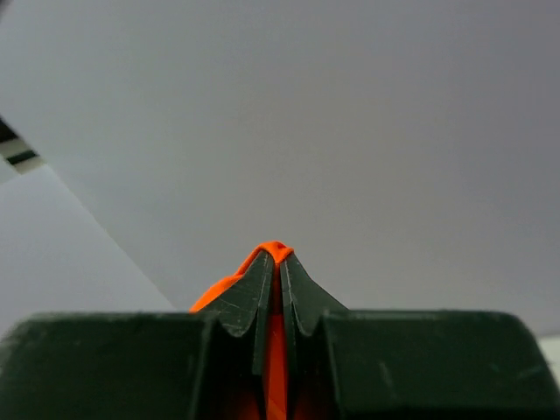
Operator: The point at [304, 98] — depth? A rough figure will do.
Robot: 625 millimetres.
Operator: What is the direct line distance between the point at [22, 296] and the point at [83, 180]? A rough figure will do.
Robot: 316 millimetres.
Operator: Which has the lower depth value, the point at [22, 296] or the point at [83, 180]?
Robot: The point at [22, 296].
